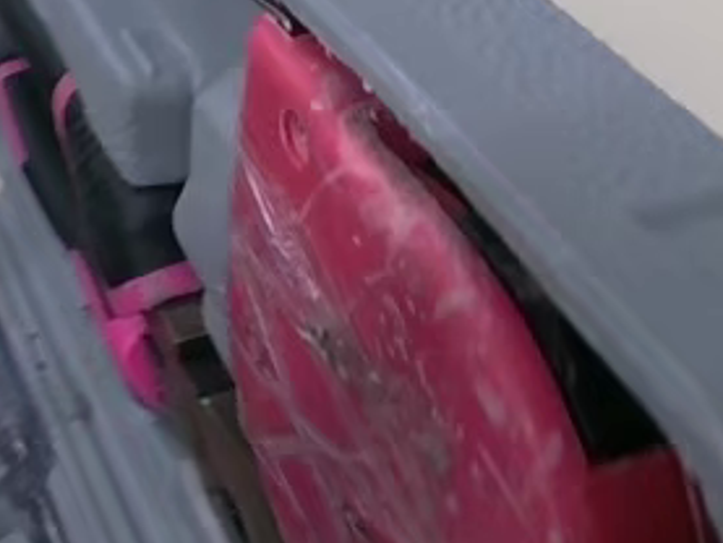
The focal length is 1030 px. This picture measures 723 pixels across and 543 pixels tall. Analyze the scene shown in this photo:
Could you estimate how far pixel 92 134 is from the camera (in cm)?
13.8

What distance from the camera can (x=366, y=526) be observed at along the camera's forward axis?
85 millimetres

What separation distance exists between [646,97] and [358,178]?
0.02m

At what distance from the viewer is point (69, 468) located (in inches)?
7.61

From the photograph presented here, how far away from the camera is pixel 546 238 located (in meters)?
0.06

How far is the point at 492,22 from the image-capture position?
6.8cm

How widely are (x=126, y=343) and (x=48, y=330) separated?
6.6cm

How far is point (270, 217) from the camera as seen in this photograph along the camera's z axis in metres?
0.08

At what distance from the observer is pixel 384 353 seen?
0.07 meters

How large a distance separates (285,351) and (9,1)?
0.11m

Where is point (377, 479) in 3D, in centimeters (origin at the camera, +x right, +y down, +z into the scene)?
(0.1, 1.6, 8.0)

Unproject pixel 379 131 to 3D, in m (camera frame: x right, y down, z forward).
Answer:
(0.001, -0.009, 0.069)

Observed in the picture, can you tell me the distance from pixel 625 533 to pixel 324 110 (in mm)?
32

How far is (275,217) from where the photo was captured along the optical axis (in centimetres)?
8.2

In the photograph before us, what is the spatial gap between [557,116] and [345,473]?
0.04 metres

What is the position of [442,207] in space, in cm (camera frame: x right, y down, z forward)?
(0.5, -0.4, 6.4)

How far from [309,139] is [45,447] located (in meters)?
0.15

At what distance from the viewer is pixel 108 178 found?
0.14m
